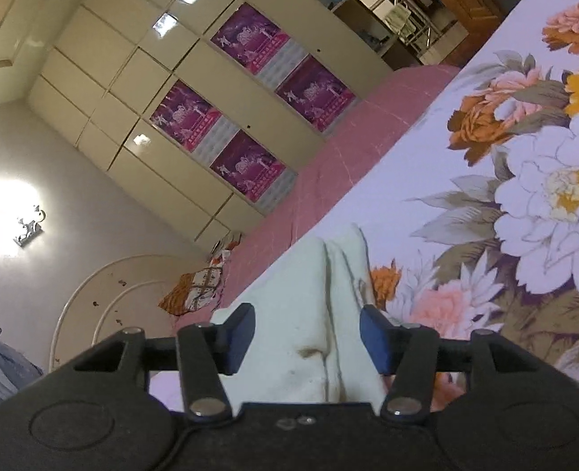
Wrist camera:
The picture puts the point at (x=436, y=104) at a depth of 0.34 metres.
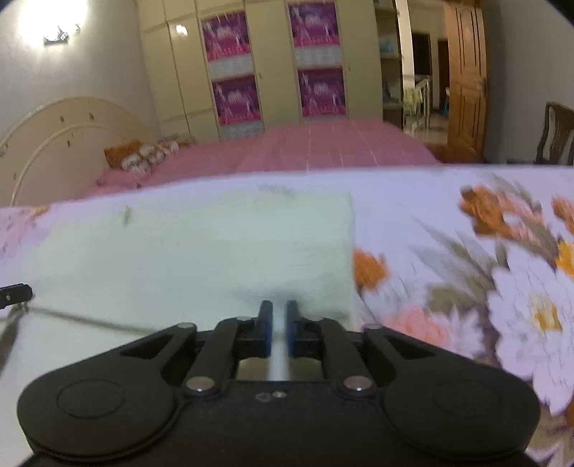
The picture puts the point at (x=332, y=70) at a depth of 1.81 metres.
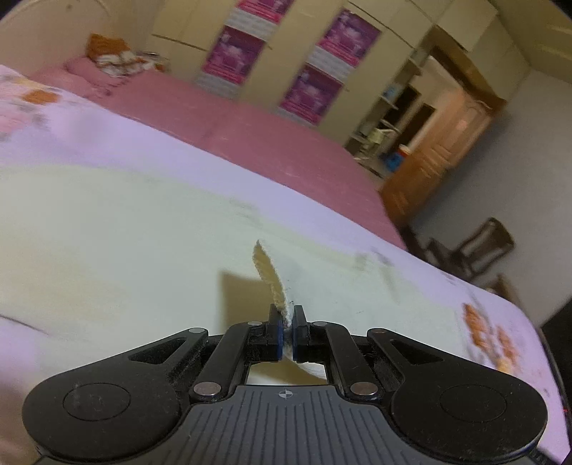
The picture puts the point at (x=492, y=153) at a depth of 1.94 metres.
